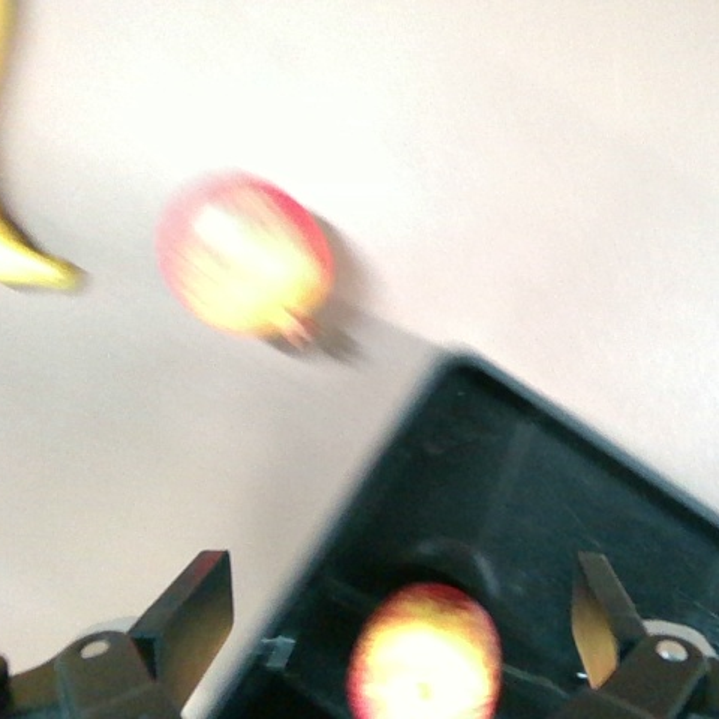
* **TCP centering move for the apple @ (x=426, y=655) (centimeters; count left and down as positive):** -0.4, 7.9
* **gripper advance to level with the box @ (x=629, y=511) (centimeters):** 14.7
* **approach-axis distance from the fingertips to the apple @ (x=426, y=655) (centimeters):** 9.3
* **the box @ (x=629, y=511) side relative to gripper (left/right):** right
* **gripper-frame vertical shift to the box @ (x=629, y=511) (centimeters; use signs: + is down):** 3.0
